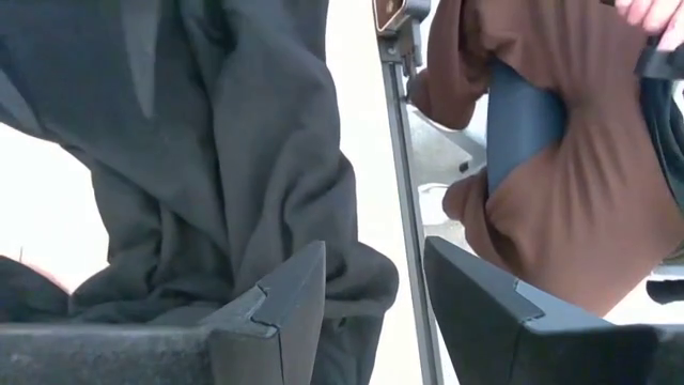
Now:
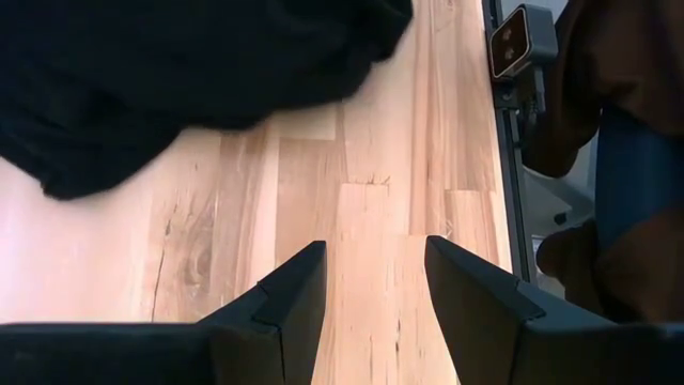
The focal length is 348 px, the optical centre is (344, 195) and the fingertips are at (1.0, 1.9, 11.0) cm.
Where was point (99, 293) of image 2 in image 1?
out of view
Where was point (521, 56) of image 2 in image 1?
[398, 9]
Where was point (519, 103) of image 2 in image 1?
[401, 56]
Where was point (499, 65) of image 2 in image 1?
[383, 19]
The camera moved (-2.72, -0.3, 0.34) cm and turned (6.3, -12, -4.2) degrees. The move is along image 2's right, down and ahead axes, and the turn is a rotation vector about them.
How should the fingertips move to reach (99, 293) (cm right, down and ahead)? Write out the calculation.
Match in image 1: out of view, so can't triangulate
Depth by eye ≈ 22.5 cm
Right of the camera ≈ -16.1 cm
Down from the camera ≈ 6.4 cm
From the fingertips = (right, down, depth) - fingertips = (-16.1, 6.4, 22.5) - (1.0, 1.9, 11.0) = (-17.1, 4.5, 11.5) cm
If I closed now, would that point be between the fingertips? no
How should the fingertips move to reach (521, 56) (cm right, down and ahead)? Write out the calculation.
Match in image 1: (398, 9)
Lens distortion: small
With the camera's turn undone = (398, 9) rotated by (-6.3, 12, 4.2) degrees = (484, 54)
Disparity in x = 484 - 521 = -37 px
Pixels from centre = 484 - 344 = 140 px
Depth = (focal length · move right - pixels from centre · move ahead) / disparity = (348 · (-2.72) - 140 · 0.34) / (-37) = (-946.56 - 47.6) / (-37) = -994.16 / (-37) = 26.9 cm
Right of the camera ≈ 13.8 cm
Down from the camera ≈ -10.9 cm
From the fingertips = (right, down, depth) - fingertips = (13.8, -10.9, 26.9) - (1.0, 1.9, 11.0) = (12.8, -12.8, 15.9) cm
If I closed now, would that point be between the fingertips? no
